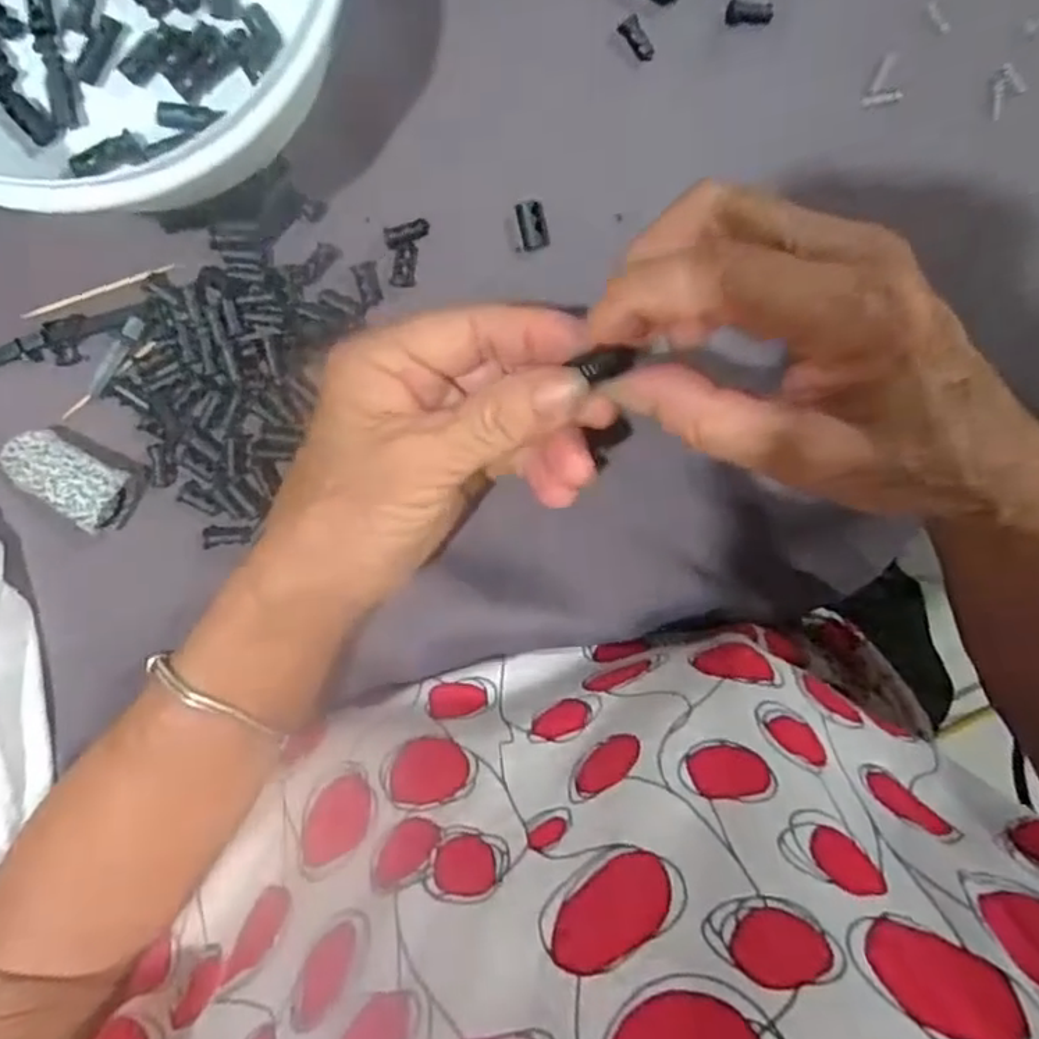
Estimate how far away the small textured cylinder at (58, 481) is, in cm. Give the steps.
Opposite edges: (4, 445), (127, 513)
Physical size ≈ 5.2 cm
Apparent size = √((127 − 4)² + (513 − 445)²) = 141 px
Focal length ≈ 780 px
Distance = focal length × physical size / apparent size = 780 × 5.2 / 141 = 28.8 cm
